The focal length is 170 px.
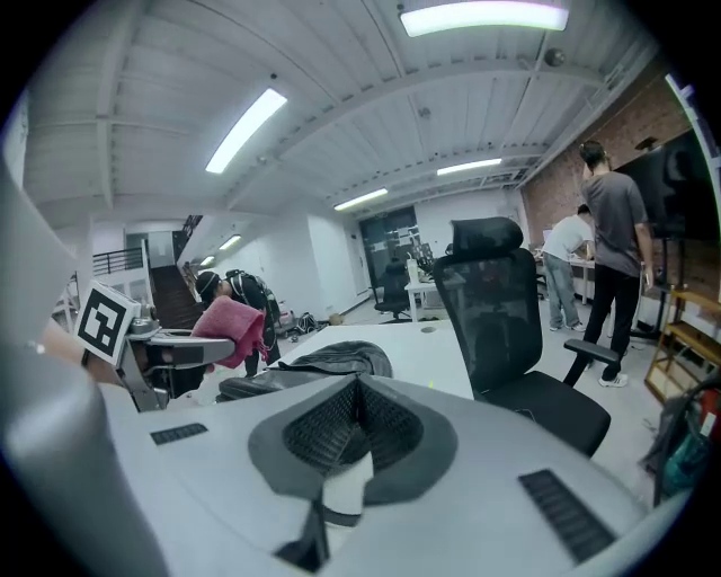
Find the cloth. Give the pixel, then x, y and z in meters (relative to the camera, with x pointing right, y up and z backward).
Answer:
[230,326], at (-0.163, -0.044, -0.183)

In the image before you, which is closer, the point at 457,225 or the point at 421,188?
the point at 457,225

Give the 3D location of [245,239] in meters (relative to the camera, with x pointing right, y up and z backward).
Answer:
(-3.144, 1.430, -4.052)

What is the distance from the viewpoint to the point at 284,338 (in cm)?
310.0

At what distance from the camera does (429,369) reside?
377 millimetres

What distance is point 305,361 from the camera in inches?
17.47

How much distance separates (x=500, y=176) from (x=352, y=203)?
3729 mm

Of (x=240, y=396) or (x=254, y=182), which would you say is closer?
(x=240, y=396)

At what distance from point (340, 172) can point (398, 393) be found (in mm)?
3505

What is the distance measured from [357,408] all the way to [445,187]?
498.1 cm

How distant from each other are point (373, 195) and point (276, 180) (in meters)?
1.778

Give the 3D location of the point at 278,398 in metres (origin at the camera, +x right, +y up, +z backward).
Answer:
(-0.041, -0.054, -0.073)

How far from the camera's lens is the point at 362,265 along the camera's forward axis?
16.515ft

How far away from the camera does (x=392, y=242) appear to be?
465.1 centimetres

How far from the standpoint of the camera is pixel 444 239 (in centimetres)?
411.6

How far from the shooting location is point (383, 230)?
15.383ft

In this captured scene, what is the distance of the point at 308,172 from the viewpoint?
2512 millimetres

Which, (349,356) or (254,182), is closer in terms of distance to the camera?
(349,356)

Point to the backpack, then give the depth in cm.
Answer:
(327, 363), 44.3 cm
